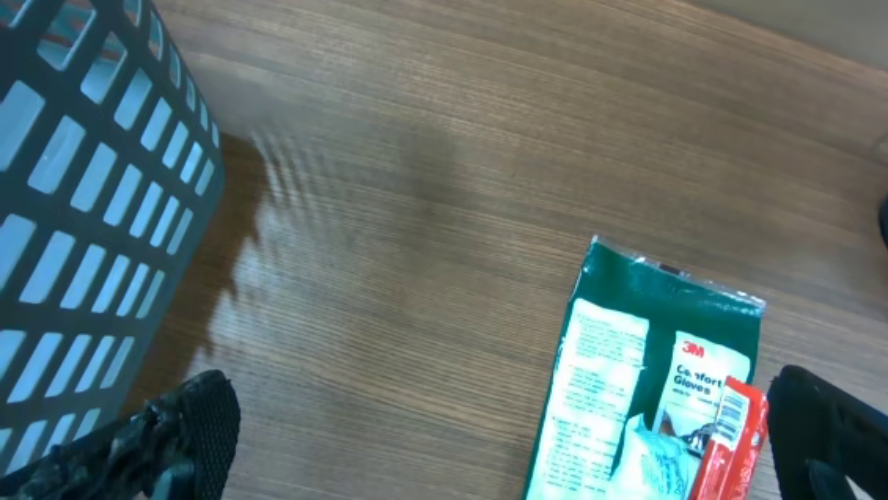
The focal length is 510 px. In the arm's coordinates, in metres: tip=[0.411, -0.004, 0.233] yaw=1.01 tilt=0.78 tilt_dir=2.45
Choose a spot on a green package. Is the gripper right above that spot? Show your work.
Green package: at (645, 390)
Spot straight below the gripper: (450, 389)
Offset right in the image ≈ 0.125 m
Offset up in the image ≈ 0.000 m
Image right, in the arm's axes = (cos(yaw), sin(yaw)) = (cos(1.01), sin(1.01)) = (0.532, 0.847)
Image up, in the arm's axes = (-sin(yaw), cos(yaw)) = (-0.847, 0.532)
Move = offset right × image right + offset up × image up = 0.125 × (0.532, 0.847) + 0.000 × (-0.847, 0.532) = (0.067, 0.106) m
New position = tip + move = (0.411, -0.004) + (0.067, 0.106) = (0.478, 0.102) m
Distance to move = √(0.067² + 0.106²) = 0.125 m
Lined up (within 0.02 m)? 0.125 ≥ 0.02, so no
